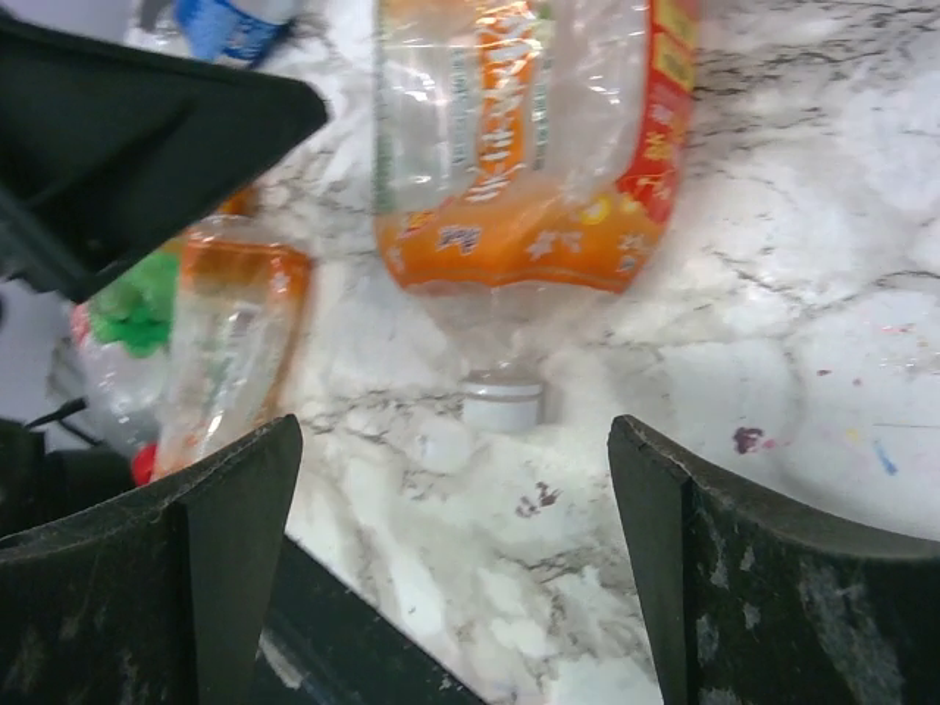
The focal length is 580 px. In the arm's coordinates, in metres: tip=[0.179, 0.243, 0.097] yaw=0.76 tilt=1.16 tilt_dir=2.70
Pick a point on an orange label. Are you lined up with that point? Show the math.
Orange label: at (514, 228)
Spot straight below the gripper: (606, 435)
Error right in the image ≈ 0.000 m
Error up in the image ≈ 0.064 m
Image right, in the arm's axes = (cos(yaw), sin(yaw)) = (cos(0.76), sin(0.76)) = (0.725, 0.689)
Image up, in the arm's axes = (-sin(yaw), cos(yaw)) = (-0.689, 0.725)
Move = error right × image right + error up × image up = 0.000 × (0.725, 0.689) + 0.064 × (-0.689, 0.725) = (-0.044, 0.046) m
Goal = tip + move = (0.179, 0.243) + (-0.044, 0.046) = (0.135, 0.289) m
Length of the move = √((-0.044)² + 0.046²) = 0.064 m
Lined up (within 0.02 m)? 0.064 ≥ 0.02, so no
